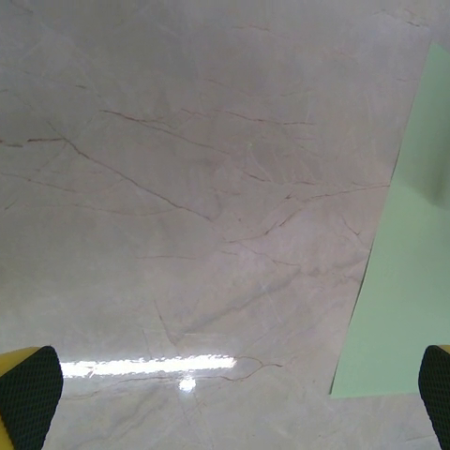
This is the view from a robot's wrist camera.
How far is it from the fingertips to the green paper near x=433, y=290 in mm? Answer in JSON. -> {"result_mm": 185}
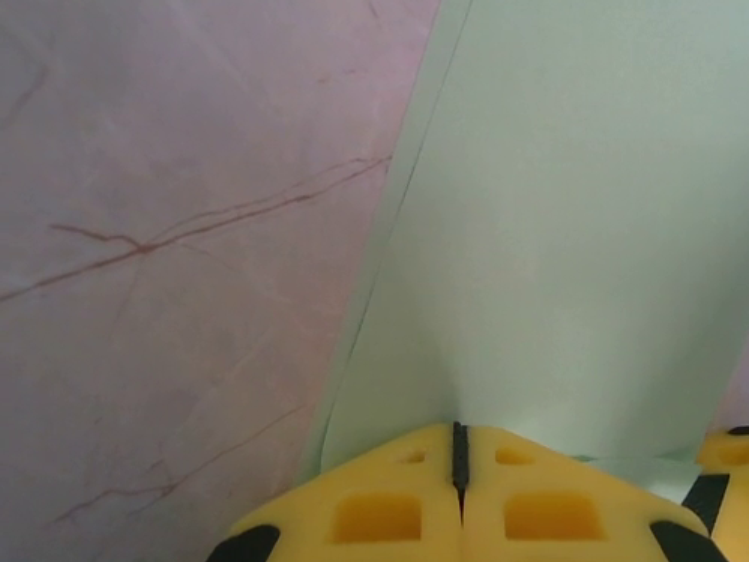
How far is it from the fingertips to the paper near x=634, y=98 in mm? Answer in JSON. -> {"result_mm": 64}
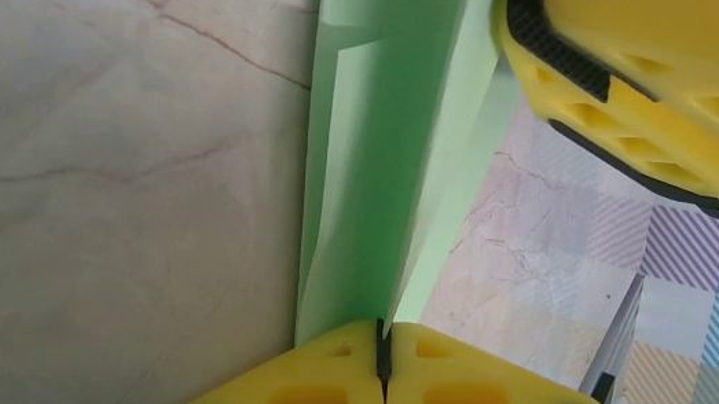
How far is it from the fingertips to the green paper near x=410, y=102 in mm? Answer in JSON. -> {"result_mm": 45}
